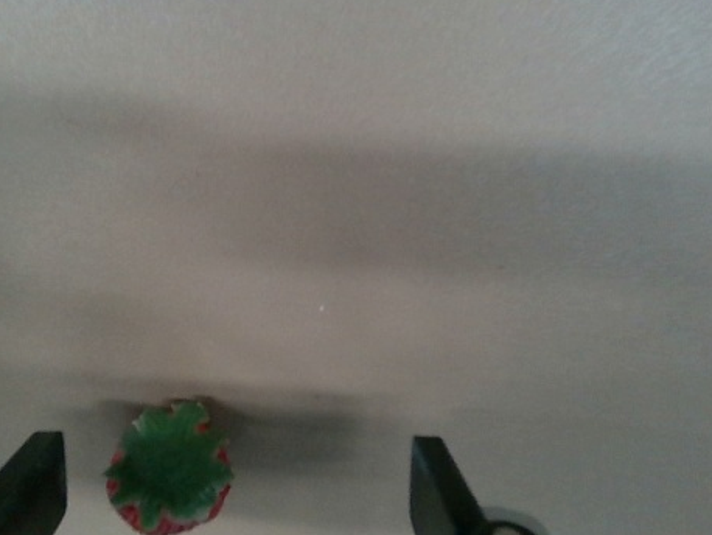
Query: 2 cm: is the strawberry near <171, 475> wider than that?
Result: yes
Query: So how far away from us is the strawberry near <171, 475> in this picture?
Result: 151 mm
